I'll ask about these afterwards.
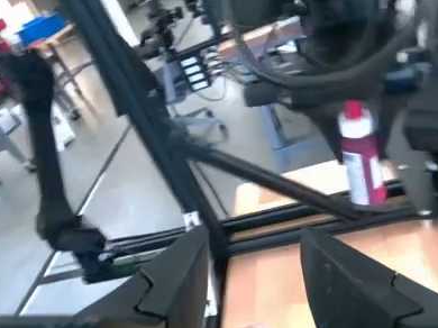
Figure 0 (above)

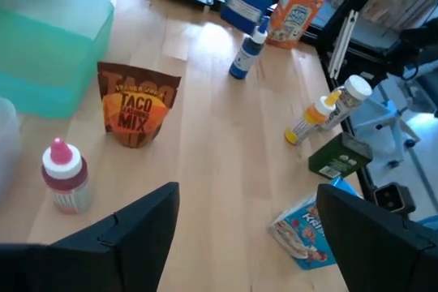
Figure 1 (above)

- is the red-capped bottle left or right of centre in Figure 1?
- left
